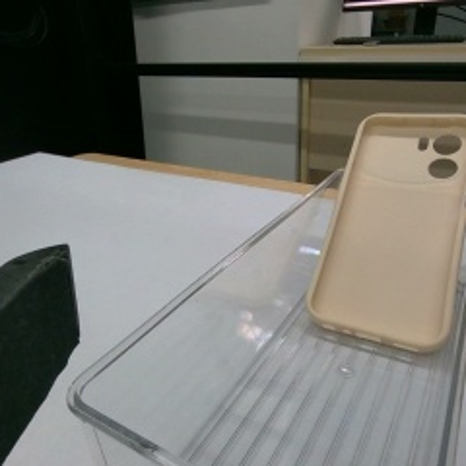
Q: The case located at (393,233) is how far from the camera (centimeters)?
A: 26.7 cm
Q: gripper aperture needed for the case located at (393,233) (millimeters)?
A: 78 mm
